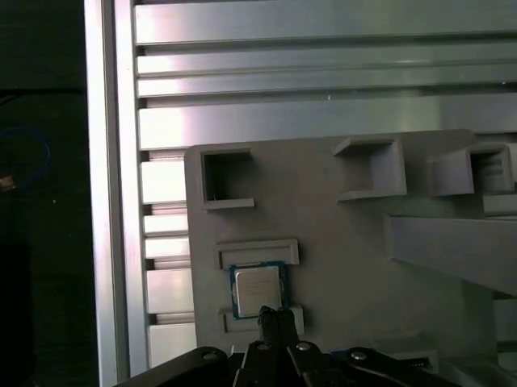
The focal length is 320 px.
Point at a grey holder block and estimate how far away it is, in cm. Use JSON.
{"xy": [372, 160], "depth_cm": 22.9}
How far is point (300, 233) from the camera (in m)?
0.23
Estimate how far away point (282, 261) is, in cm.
21.8
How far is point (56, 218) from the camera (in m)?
1.06
